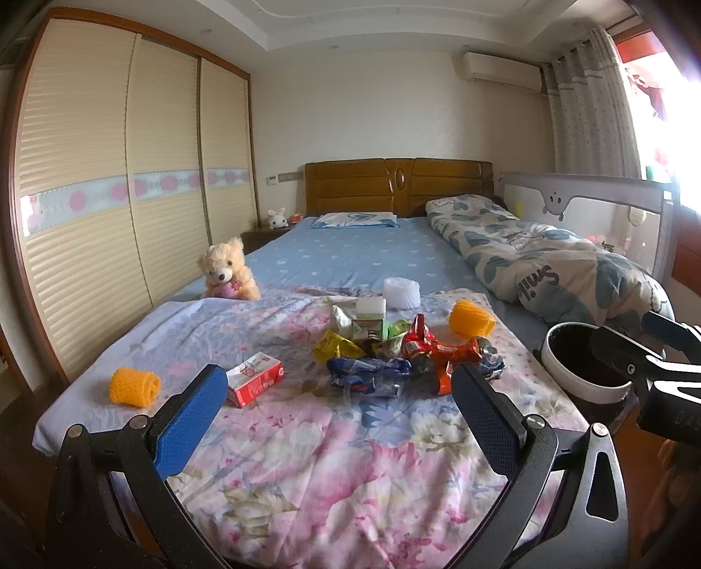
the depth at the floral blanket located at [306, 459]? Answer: Approximately 9.4 in.
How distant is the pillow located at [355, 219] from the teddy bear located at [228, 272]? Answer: Around 63.6 in, point to point.
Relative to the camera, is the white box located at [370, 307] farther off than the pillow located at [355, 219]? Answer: nope
